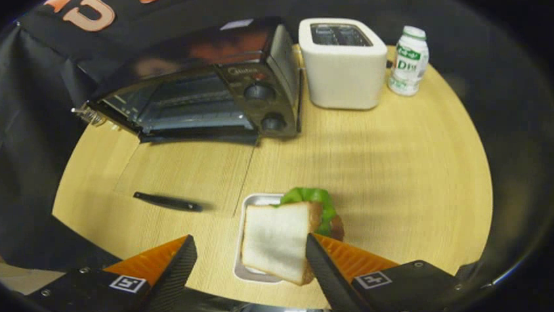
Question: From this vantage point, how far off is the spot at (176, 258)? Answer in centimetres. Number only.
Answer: 10.3

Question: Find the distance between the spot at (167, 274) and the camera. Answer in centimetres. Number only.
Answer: 8.3

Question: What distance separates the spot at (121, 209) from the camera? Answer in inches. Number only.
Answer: 14.1

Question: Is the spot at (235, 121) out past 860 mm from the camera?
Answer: No

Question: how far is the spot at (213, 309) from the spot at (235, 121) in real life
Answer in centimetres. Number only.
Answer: 83.9

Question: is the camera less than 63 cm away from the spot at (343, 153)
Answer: Yes

